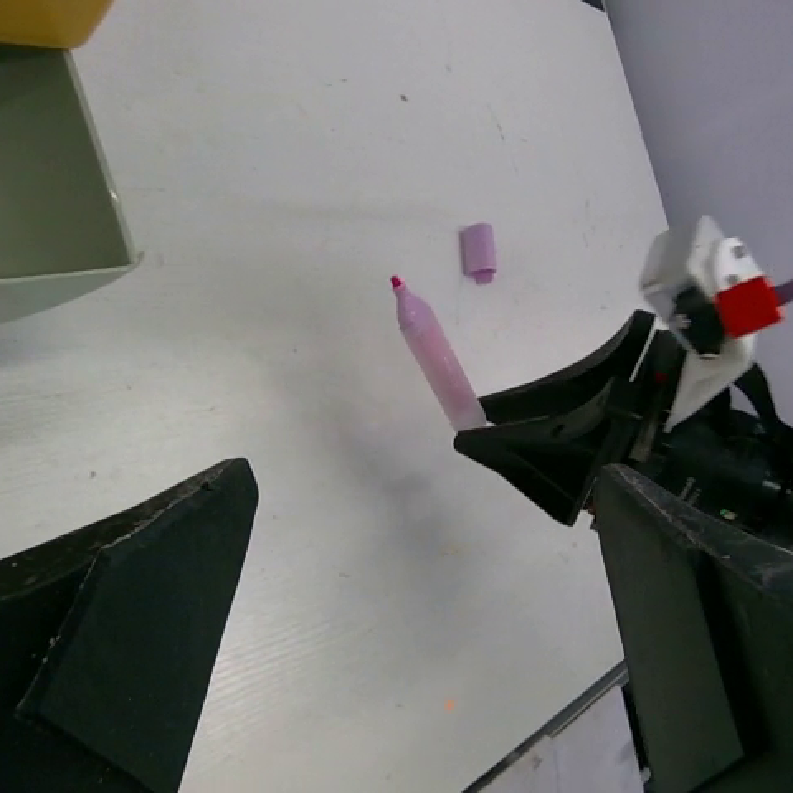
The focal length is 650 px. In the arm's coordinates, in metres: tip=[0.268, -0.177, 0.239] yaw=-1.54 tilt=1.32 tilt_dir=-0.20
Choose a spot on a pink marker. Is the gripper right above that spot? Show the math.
Pink marker: pixel (422, 331)
Where the gripper would land: (120, 555)
Error right in the image ~ 0.110 m
Error up in the image ~ 0.121 m
Image right, in the arm's axes = (cos(yaw), sin(yaw)) = (cos(-1.54), sin(-1.54)) = (0.031, -1.000)
Image up, in the arm's axes = (-sin(yaw), cos(yaw)) = (1.000, 0.031)
Move = error right * image right + error up * image up = 0.110 * (0.031, -1.000) + 0.121 * (1.000, 0.031) = (0.124, -0.106) m
New position = tip + move = (0.268, -0.177) + (0.124, -0.106) = (0.392, -0.283) m
Length of the move = sqrt(0.124**2 + (-0.106)**2) = 0.163 m
Lined up (within 0.02 m)? 0.163 >= 0.02, so no
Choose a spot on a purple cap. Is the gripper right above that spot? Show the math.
Purple cap: pixel (478, 238)
Where the gripper would land: (120, 555)
Error right in the image ~ 0.212 m
Error up in the image ~ 0.255 m
Image right, in the arm's axes = (cos(yaw), sin(yaw)) = (cos(-1.54), sin(-1.54)) = (0.031, -1.000)
Image up, in the arm's axes = (-sin(yaw), cos(yaw)) = (1.000, 0.031)
Move = error right * image right + error up * image up = 0.212 * (0.031, -1.000) + 0.255 * (1.000, 0.031) = (0.262, -0.204) m
New position = tip + move = (0.268, -0.177) + (0.262, -0.204) = (0.530, -0.381) m
Length of the move = sqrt(0.262**2 + (-0.204)**2) = 0.332 m
Lined up (within 0.02 m)? 0.332 >= 0.02, so no
